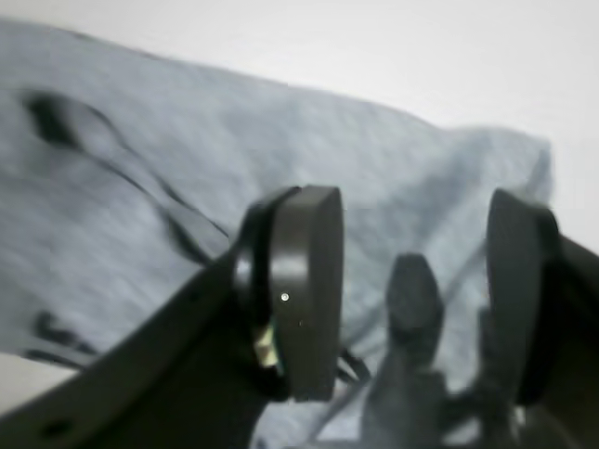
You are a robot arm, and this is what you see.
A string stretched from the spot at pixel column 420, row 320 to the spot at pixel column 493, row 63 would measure 0.127 m.
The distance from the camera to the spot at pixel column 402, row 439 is 0.233 m.
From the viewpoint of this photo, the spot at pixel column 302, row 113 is 0.247 m away.
